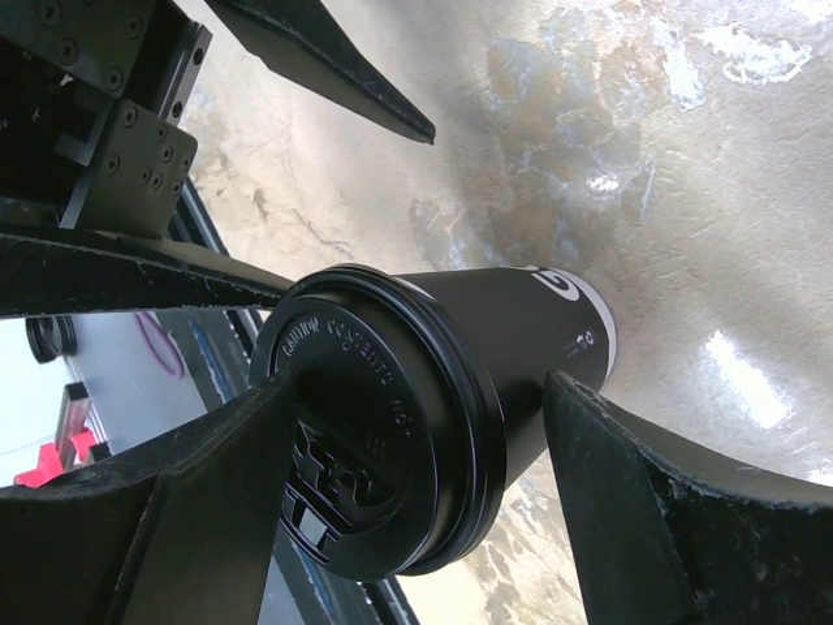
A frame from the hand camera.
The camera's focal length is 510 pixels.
how much do we shift the wrist sideways to center the fingers on the black lid @ column 397, row 475
Reply in plain English. Answer: Close to 0.2 inches left.
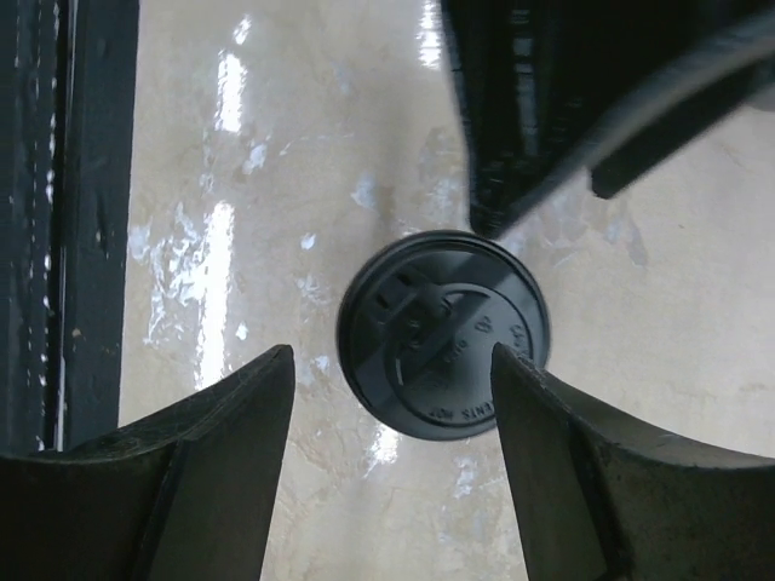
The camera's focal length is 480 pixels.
how much do we shift the wrist sideways to center the fingers on the black lid @ column 426, row 311
Reply in plain English. Answer: Close to 0.5 inches right.
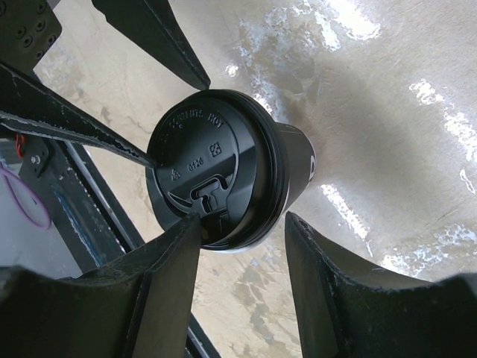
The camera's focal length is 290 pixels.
how much do we shift the wrist sideways to center the fingers on the black lid @ column 214, row 173
Reply in plain English. Answer: Close to 0.6 inches left.
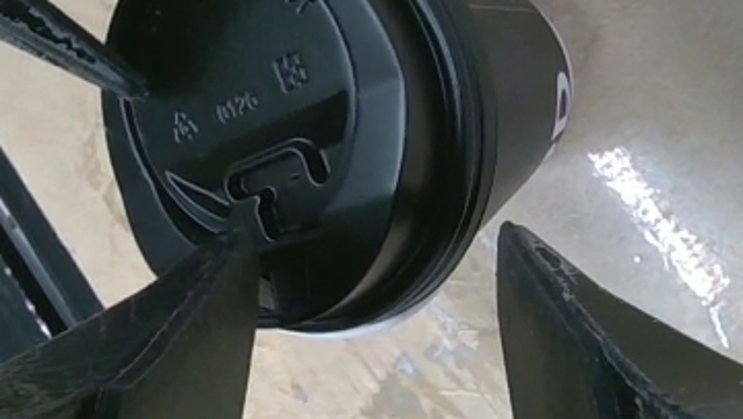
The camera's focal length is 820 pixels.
how much do we shift the wrist sideways to center the fingers on the black lid @ column 312, row 120
Reply in plain English. Answer: Close to 0.4 inches left.
